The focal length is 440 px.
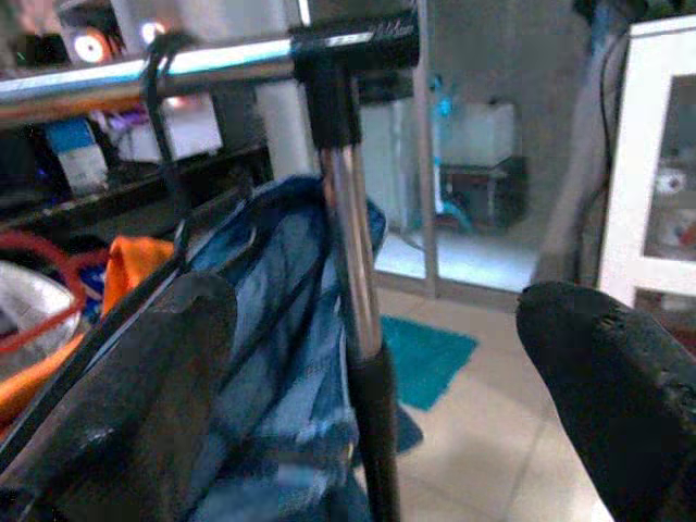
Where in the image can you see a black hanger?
(153, 94)

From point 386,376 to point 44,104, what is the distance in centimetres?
21.3

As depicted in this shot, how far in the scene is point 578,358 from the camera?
0.08 metres

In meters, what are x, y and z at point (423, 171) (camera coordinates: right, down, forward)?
(0.246, -0.274, 1.392)

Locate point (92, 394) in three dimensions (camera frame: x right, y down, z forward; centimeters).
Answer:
(-3.5, 1.9, 6.0)

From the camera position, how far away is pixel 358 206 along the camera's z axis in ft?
0.72

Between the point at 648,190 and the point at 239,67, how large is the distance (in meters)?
0.78

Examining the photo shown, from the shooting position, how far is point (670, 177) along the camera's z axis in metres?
0.74

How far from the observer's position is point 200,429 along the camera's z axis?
0.254ft

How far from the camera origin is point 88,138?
1.11 meters

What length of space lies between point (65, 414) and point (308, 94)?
16.4 cm

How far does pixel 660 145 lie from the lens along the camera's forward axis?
0.71m

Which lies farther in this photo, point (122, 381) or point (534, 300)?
point (534, 300)

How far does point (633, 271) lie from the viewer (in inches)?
31.22

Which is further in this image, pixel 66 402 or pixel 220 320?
pixel 220 320

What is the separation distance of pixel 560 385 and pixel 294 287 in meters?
0.19

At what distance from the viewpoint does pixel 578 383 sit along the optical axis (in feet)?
0.26

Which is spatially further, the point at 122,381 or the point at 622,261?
the point at 622,261
